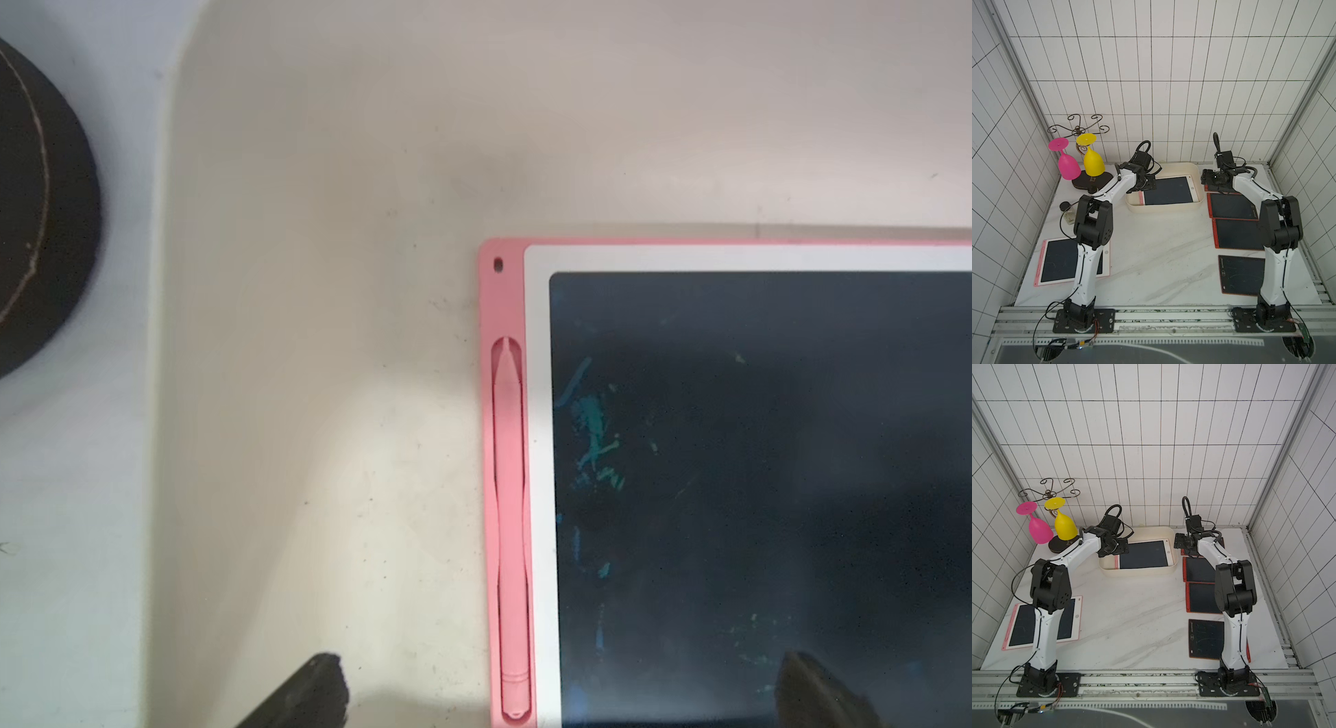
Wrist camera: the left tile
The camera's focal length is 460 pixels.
Q1. Report fingertip-to-writing tablet at pixel column 838, row 527 range.
(a) 8.1 cm
(b) 5.3 cm
(c) 12.4 cm
A1. c

